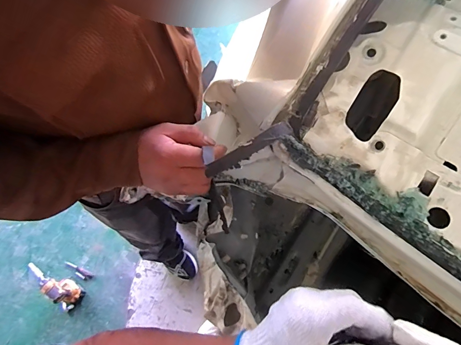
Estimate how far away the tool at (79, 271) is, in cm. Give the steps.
Edge pixels: (64, 263), (91, 278)
Real size parallel to the image plane ≈ 14.7 cm
Size in pixels = √((91 − 64)² + (278 − 263)²) = 31 px
Focal length ≈ 340 px
Depth = focal length × real size / size in pixels = 340 × 14.7 / 31 = 161.2 cm
